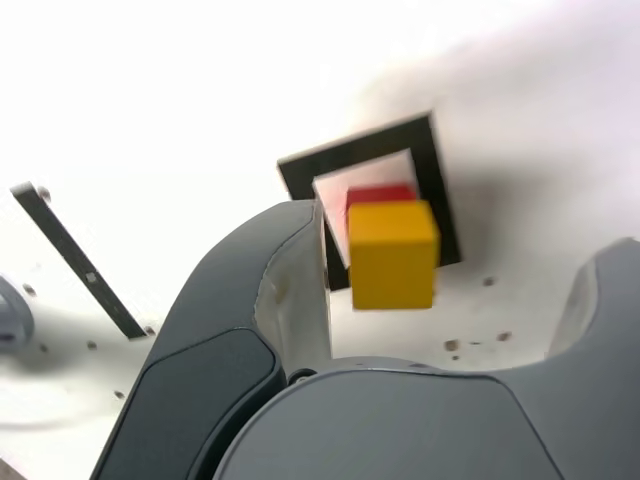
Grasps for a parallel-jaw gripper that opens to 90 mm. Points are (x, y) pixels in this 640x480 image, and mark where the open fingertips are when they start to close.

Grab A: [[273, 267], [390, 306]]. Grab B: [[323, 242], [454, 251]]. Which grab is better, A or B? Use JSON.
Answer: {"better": "B", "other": "slips"}

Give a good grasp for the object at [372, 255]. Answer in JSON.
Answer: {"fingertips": [[331, 248], [448, 241]]}

